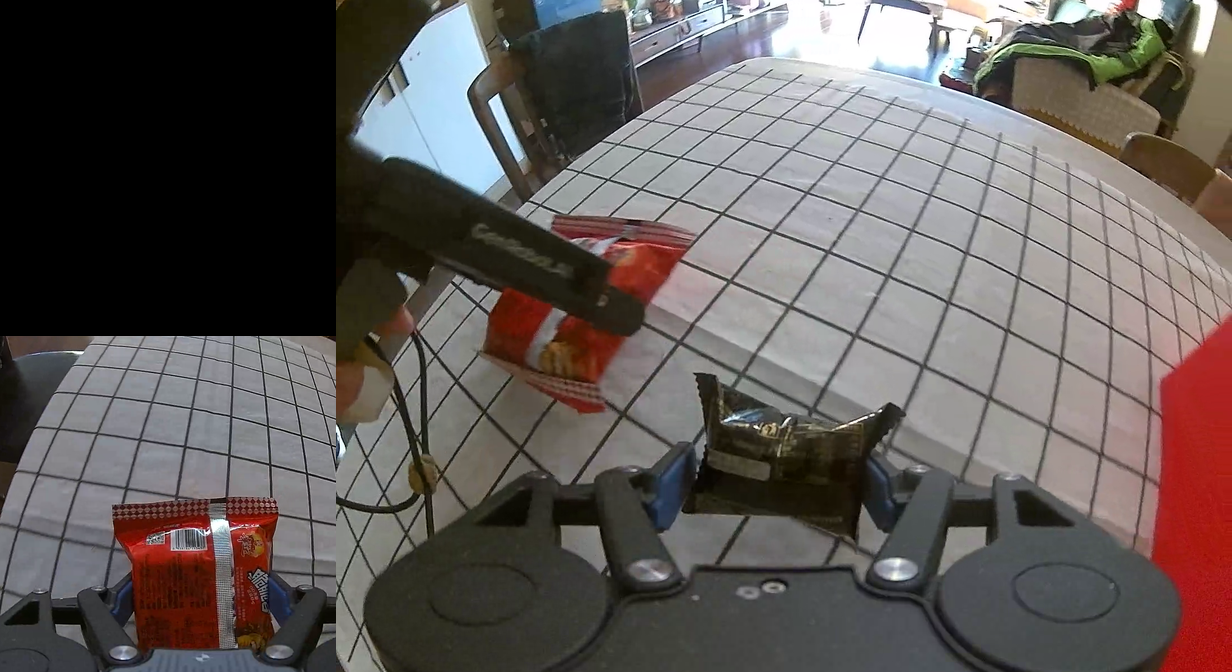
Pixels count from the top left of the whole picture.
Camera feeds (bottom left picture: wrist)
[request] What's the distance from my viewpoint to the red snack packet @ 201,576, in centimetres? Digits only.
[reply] 12.4
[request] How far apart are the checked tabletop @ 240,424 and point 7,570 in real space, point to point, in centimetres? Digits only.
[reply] 23.4
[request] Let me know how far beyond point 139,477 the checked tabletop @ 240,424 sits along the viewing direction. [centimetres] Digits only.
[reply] 3.1
